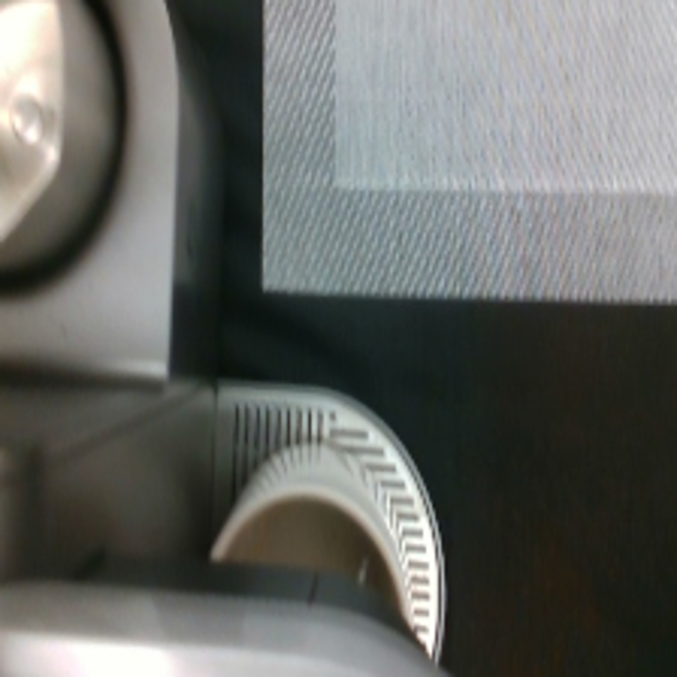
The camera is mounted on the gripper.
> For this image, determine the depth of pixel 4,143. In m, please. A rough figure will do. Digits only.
0.24
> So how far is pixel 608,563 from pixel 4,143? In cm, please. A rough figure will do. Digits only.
34
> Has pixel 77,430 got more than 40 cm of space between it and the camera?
No
